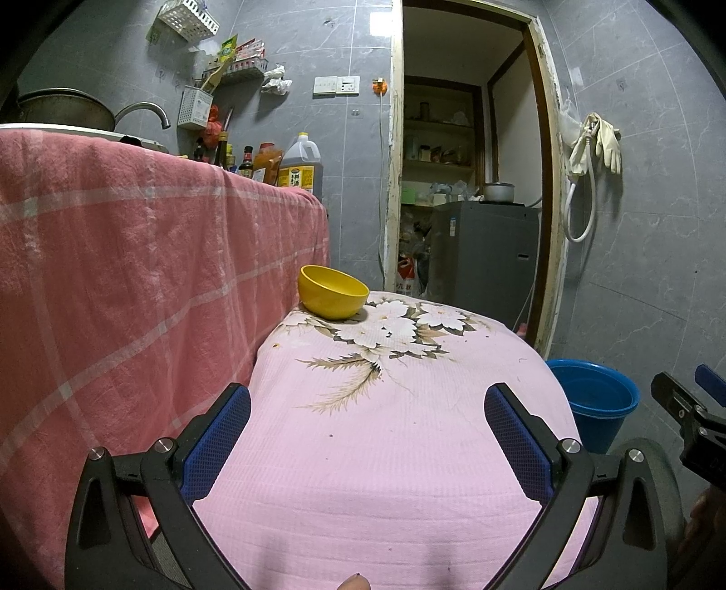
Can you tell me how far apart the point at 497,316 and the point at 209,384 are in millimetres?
1450

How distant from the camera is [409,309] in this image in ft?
1.90

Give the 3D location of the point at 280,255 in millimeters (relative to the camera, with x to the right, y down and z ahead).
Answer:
(-146, -88, 464)

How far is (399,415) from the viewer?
0.27m

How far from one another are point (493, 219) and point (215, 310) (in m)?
1.37

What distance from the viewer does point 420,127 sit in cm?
194.6

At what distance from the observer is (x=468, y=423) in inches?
10.18

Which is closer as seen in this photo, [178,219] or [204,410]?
[178,219]

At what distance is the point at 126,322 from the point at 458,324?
0.53 m

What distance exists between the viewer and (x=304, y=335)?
40.8cm

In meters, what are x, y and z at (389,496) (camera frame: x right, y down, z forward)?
(0.019, 0.143, 0.173)

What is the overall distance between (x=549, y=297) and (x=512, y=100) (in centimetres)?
146.0

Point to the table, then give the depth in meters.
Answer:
[385,453], 0.218 meters

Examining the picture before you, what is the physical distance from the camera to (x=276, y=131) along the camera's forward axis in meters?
0.85

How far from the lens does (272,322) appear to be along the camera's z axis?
44.9 centimetres

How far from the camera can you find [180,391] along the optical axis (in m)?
0.21

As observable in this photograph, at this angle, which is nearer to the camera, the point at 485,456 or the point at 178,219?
the point at 178,219

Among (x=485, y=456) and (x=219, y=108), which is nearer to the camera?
(x=485, y=456)
